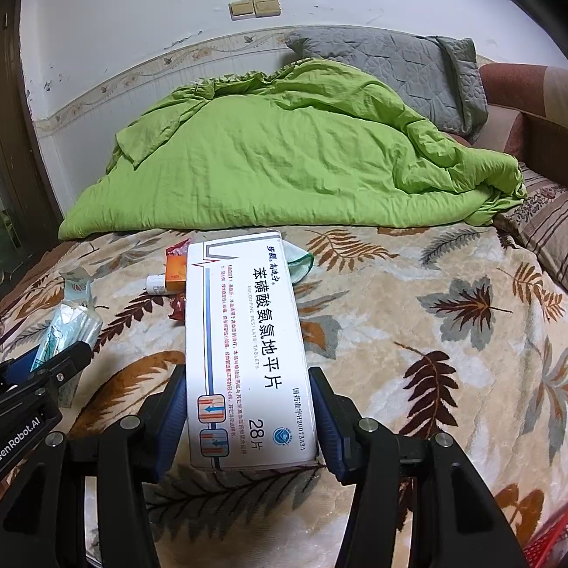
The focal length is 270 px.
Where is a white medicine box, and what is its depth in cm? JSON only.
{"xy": [245, 349], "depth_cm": 10.8}
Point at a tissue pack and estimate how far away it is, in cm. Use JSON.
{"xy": [70, 326], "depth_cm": 16.4}
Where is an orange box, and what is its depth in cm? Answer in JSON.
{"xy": [175, 269], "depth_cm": 34.9}
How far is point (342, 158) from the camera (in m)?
0.527
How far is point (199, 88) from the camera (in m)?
0.560
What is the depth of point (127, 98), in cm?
73.7
